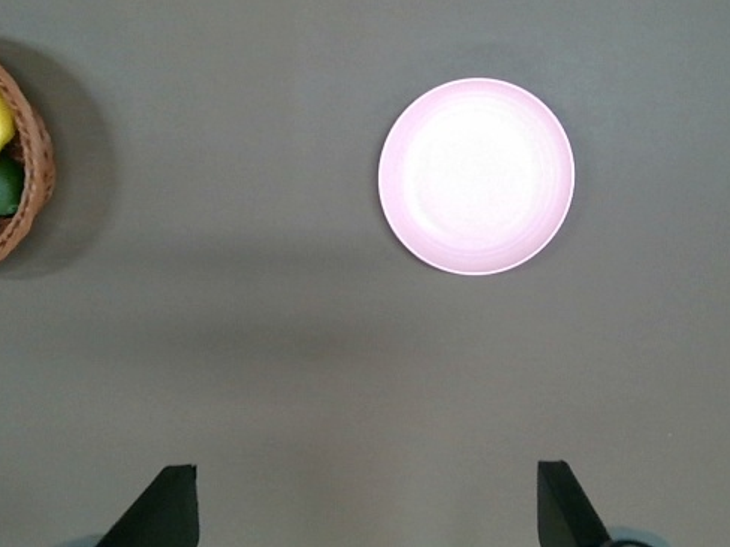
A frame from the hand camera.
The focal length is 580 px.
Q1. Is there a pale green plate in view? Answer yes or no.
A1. No

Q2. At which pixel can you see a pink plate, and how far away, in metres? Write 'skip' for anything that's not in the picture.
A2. (x=474, y=175), 0.593 metres

